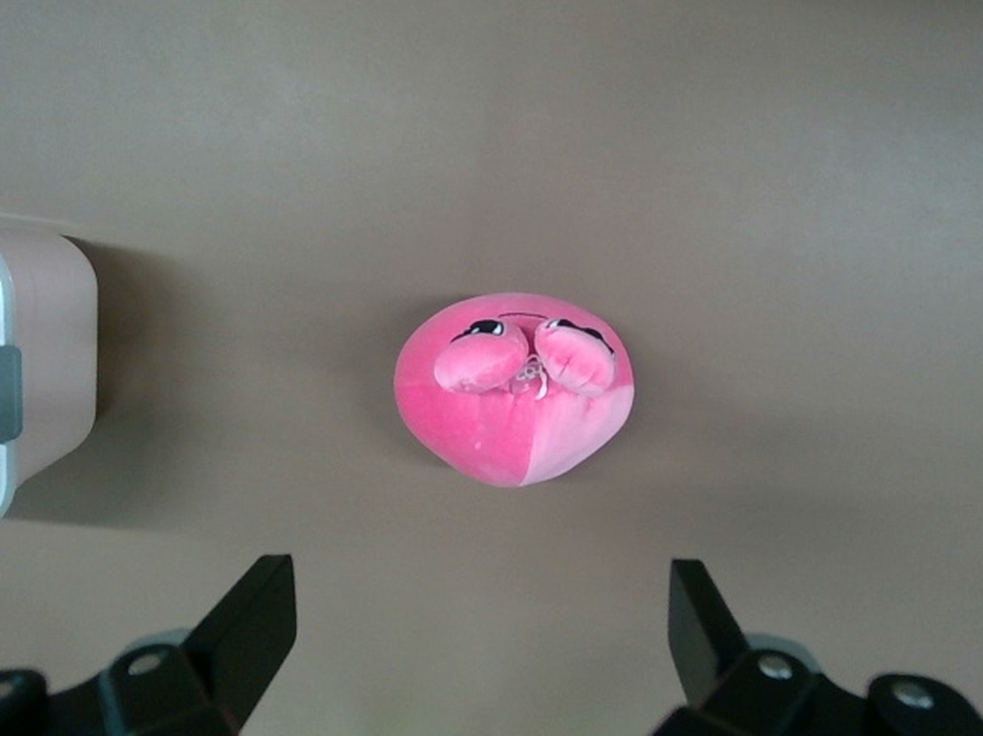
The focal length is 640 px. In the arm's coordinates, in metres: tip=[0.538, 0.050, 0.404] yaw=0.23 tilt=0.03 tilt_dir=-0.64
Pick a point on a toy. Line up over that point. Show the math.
Toy: pixel (514, 392)
Going straight down, the gripper lands at: (501, 382)
Offset right in the picture ≈ 0.009 m
Offset up in the picture ≈ -0.007 m
Picture right, in the arm's axes = (cos(yaw), sin(yaw)) = (cos(0.23), sin(0.23)) = (0.974, 0.228)
Picture up, in the arm's axes = (-sin(yaw), cos(yaw)) = (-0.228, 0.974)
Move = offset right × picture right + offset up × picture up = 0.009 × (0.974, 0.228) + (-0.007) × (-0.228, 0.974) = (0.010, -0.005) m
Goal = tip + move = (0.538, 0.050) + (0.010, -0.005) = (0.548, 0.045) m
Distance to move = √(0.010² + (-0.005)²) = 0.011 m
Already lined up (within 0.02 m)? 0.011 < 0.02, so yes
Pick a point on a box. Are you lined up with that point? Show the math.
Box: pixel (41, 359)
Going straight down, the gripper lands at: (501, 382)
Offset right in the picture ≈ -0.329 m
Offset up in the picture ≈ 0.012 m
Picture right, in the arm's axes = (cos(yaw), sin(yaw)) = (cos(0.23), sin(0.23)) = (0.974, 0.228)
Picture up, in the arm's axes = (-sin(yaw), cos(yaw)) = (-0.228, 0.974)
Move = offset right × picture right + offset up × picture up = -0.329 × (0.974, 0.228) + 0.012 × (-0.228, 0.974) = (-0.323, -0.063) m
Goal = tip + move = (0.538, 0.050) + (-0.323, -0.063) = (0.215, -0.013) m
Distance to move = √((-0.323)² + (-0.063)²) = 0.329 m
Lined up (within 0.02 m)? 0.329 ≥ 0.02, so no
